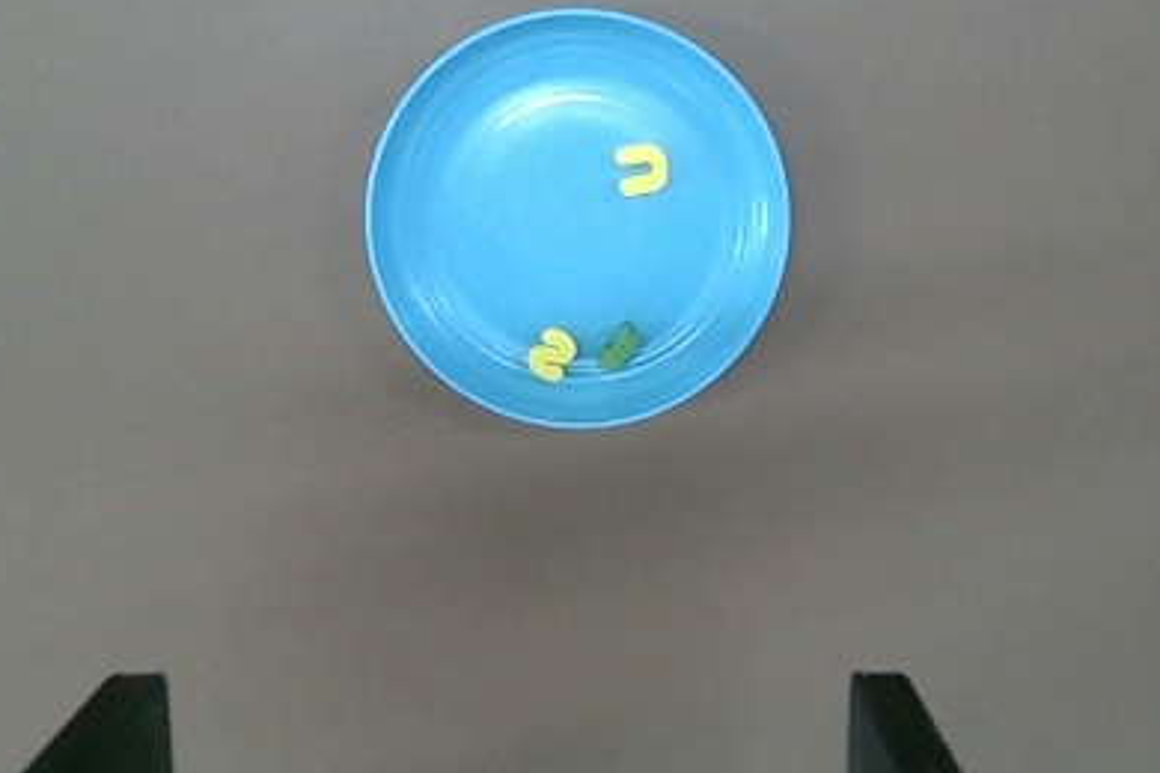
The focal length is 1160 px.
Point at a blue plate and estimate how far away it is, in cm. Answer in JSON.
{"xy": [507, 236], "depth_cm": 55.8}
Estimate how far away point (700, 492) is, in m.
0.583
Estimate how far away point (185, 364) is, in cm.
57.6
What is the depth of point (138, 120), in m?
0.557
